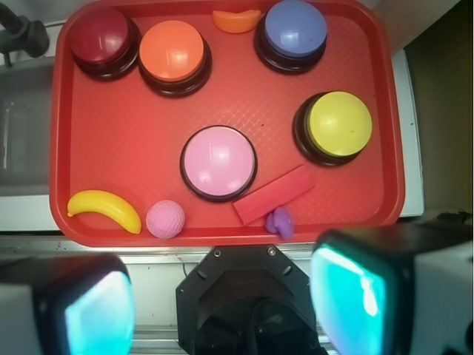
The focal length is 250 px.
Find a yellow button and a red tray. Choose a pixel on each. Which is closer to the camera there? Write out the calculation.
Yellow button: at (339, 122), depth ≈ 25.3 cm
Red tray: at (119, 134), depth ≈ 28.7 cm
Depths: 25.3 < 28.7
Answer: yellow button
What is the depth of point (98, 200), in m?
0.26
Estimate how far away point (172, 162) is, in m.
0.29
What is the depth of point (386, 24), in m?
0.28
